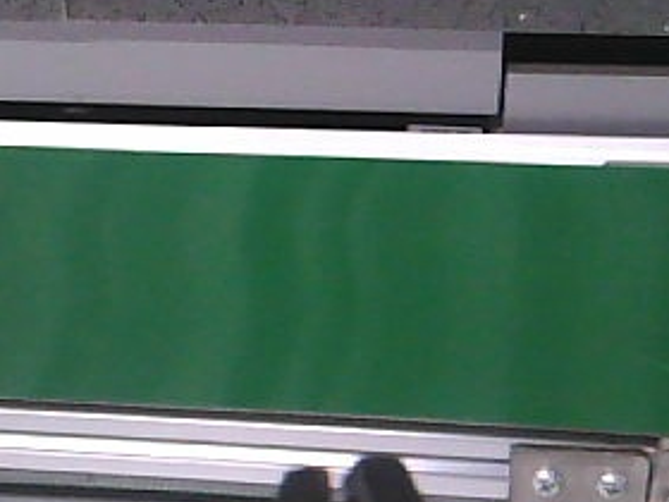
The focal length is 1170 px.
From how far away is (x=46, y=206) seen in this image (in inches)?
15.58

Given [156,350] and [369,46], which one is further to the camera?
[369,46]

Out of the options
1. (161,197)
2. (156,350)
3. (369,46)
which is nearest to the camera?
(156,350)

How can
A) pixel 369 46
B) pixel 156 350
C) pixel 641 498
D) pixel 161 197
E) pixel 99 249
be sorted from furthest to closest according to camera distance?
1. pixel 369 46
2. pixel 161 197
3. pixel 99 249
4. pixel 156 350
5. pixel 641 498

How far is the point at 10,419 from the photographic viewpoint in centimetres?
30.6

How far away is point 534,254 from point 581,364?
0.194 ft

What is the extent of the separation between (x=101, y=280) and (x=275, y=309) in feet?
0.184

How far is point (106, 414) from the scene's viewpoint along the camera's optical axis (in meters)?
0.303

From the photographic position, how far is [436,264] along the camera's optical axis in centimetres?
36.1

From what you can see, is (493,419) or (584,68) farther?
(584,68)

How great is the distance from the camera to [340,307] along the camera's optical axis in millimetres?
341

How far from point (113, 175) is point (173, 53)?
211 millimetres

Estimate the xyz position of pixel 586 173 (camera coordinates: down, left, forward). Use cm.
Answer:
(-2.7, -8.8, 41.1)

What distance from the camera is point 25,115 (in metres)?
0.640

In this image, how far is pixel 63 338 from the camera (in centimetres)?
32.9

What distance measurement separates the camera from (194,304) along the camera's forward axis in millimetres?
343

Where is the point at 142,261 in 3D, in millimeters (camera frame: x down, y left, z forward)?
(3, 60, 364)

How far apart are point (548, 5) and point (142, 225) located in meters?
0.267

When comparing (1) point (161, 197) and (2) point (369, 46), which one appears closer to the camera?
(1) point (161, 197)

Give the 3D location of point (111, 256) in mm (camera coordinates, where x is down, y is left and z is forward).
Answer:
(2, 70, 368)

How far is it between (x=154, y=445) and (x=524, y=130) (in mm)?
366

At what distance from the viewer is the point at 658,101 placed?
602 mm

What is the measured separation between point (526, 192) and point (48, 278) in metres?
0.160
